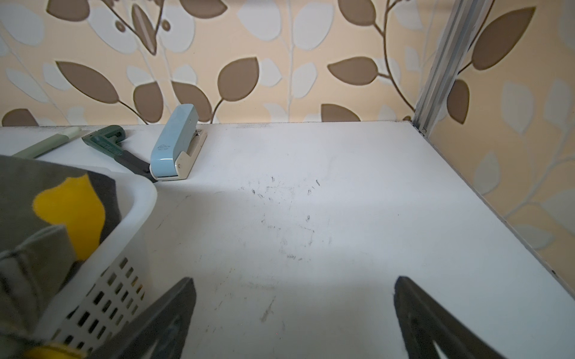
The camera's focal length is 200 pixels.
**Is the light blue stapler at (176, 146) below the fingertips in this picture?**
no

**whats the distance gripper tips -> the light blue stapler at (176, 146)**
28.7 centimeters

